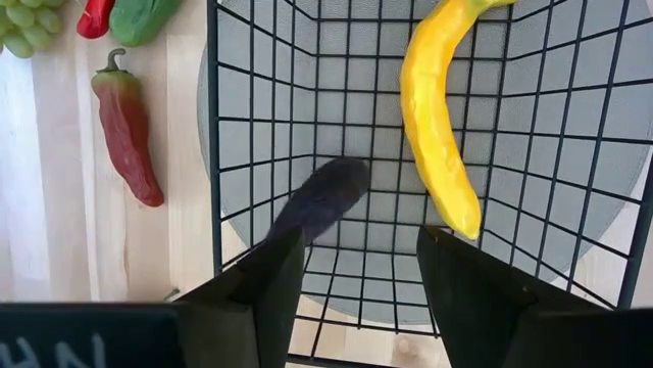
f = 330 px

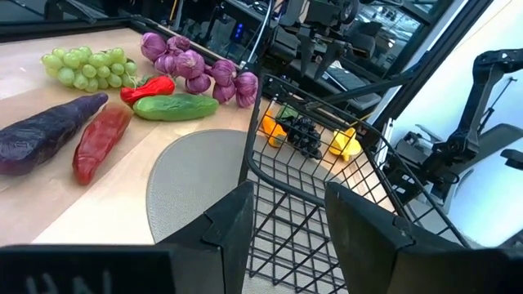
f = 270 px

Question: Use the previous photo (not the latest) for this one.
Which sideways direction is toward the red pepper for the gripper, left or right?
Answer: left

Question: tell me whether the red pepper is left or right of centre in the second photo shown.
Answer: left

